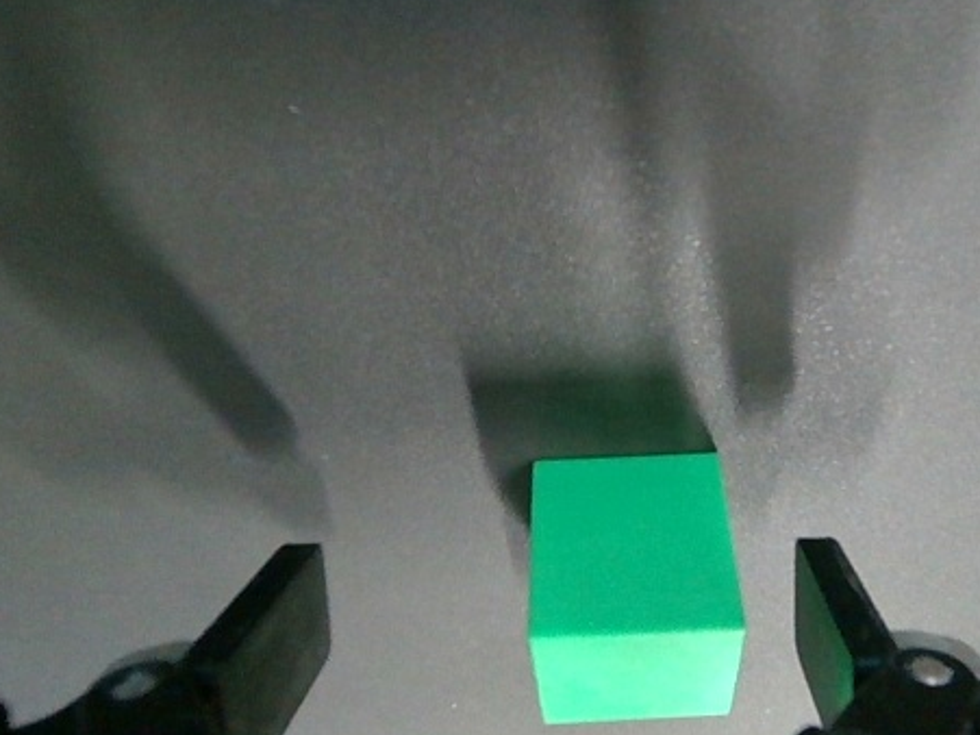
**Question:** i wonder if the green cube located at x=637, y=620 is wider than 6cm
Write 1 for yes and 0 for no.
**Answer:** 0

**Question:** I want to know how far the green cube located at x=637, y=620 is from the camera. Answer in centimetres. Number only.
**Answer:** 13.3

